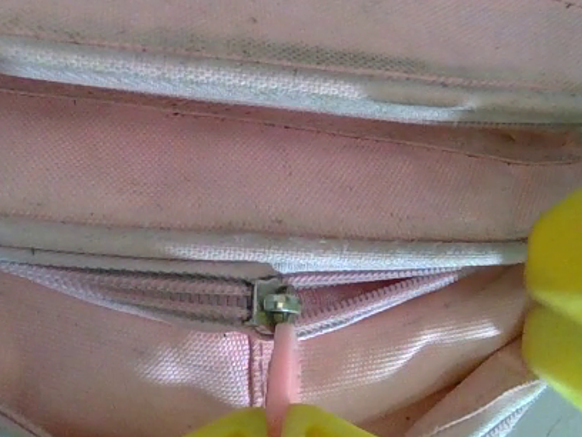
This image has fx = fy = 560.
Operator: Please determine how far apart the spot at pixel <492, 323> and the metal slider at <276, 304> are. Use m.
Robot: 0.058 m
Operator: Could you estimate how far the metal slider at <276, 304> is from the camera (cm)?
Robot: 9.7 cm
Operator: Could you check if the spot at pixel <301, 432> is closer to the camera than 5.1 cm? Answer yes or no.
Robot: No
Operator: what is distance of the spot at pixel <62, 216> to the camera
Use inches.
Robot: 3.5 in
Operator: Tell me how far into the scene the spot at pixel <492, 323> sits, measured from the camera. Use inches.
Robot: 5.1 in
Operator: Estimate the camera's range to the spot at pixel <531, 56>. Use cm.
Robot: 10.8 cm
